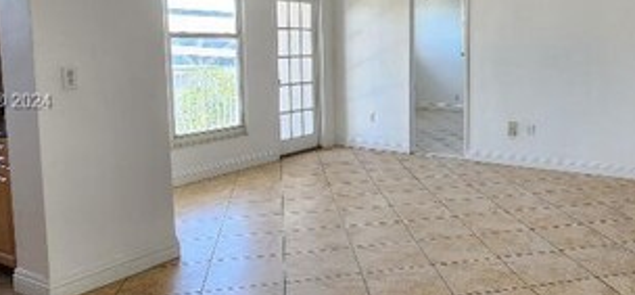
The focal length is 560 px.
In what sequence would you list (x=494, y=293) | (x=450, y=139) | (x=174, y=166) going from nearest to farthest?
1. (x=494, y=293)
2. (x=174, y=166)
3. (x=450, y=139)

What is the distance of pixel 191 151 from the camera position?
563 cm

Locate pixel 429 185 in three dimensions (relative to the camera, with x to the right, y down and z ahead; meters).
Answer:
(1.06, 0.36, 5.17)

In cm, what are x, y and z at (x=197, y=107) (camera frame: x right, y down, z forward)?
(-107, -39, 570)

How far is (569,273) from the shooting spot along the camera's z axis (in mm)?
3095

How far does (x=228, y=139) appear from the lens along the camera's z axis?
19.5 feet

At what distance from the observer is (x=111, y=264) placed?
3.49 m

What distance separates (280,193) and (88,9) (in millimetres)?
2442

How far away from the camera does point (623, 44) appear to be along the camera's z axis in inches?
188

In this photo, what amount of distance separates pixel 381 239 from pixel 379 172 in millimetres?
1924

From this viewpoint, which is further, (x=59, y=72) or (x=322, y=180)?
(x=322, y=180)

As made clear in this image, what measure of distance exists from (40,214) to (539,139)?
4314mm

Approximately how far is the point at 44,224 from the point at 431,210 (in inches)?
99.7

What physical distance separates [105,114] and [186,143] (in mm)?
2211

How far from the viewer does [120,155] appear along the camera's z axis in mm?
3454

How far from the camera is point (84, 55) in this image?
3.23 m

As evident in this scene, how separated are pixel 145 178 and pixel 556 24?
396 centimetres

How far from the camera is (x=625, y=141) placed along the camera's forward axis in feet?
16.1

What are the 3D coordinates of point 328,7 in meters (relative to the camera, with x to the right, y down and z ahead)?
(0.17, -1.73, 6.91)

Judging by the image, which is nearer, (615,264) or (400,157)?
(615,264)

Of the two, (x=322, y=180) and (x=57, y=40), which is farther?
(x=322, y=180)

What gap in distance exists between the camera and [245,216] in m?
4.57

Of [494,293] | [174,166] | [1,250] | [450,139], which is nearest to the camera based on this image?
[494,293]
